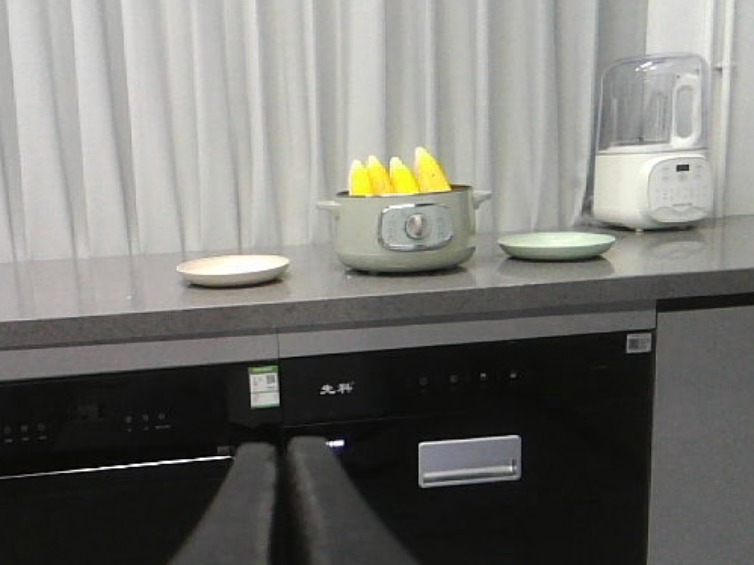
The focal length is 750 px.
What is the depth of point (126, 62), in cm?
160.4
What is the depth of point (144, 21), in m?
1.590
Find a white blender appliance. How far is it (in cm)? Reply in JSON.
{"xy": [653, 172], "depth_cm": 151.9}
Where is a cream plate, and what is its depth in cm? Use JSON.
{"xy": [562, 251], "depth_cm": 129.6}
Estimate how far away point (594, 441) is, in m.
1.198
